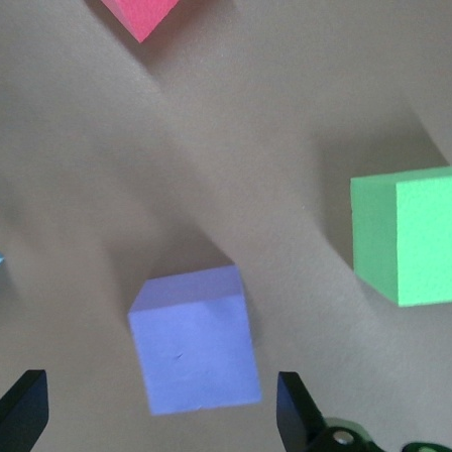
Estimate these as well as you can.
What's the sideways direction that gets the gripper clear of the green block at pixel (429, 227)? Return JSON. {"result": "left"}
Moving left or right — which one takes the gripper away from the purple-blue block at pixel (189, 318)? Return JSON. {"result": "left"}
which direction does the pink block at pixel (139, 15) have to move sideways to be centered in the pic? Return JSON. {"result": "right"}
